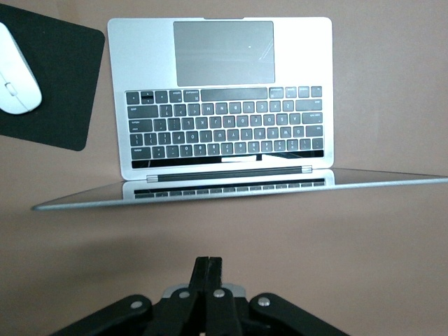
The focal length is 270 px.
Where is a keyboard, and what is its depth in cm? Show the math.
Position in the image: (187, 122)
Edge pixels: (129, 125), (322, 116)
Apparent size = sqrt((322 - 129)**2 + (125 - 116)**2) = 193 px
Actual size ~ 26.8 cm
Depth = focal length * actual size / apparent size = 270 * 26.8 / 193 = 37.5 cm
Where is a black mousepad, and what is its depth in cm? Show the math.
Position in the image: (61, 50)
Edge pixels: (30, 140), (53, 18)
Apparent size = sqrt((53 - 30)**2 + (140 - 18)**2) = 124 px
Actual size ~ 16.0 cm
Depth = focal length * actual size / apparent size = 270 * 16.0 / 124 = 34.8 cm
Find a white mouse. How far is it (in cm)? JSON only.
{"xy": [21, 96], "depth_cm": 33.3}
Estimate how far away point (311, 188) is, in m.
0.357
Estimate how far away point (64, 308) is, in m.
0.383
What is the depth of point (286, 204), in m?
0.401
